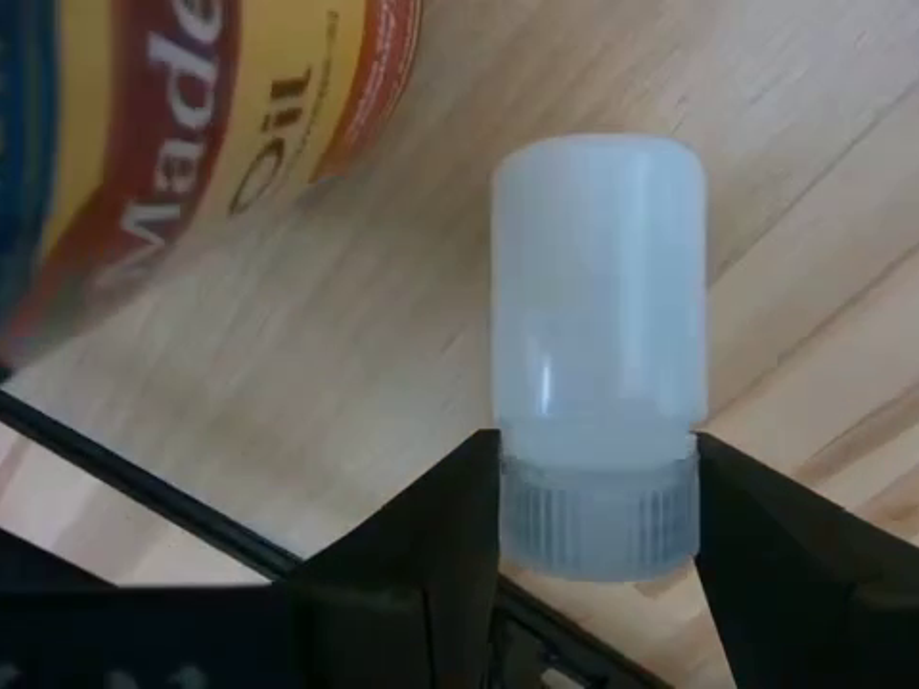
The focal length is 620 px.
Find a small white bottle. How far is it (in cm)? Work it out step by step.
Pixel: (600, 414)
Edges: (599, 134), (599, 580)
Apparent span = 580 - 134 = 446 px
Real span ≈ 6.1 cm
Distance = focal length · real span / apparent span = 620 · 6.1 / 446 = 8.5 cm
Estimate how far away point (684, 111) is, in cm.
24.6
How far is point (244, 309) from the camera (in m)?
0.29
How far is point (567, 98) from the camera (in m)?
0.25
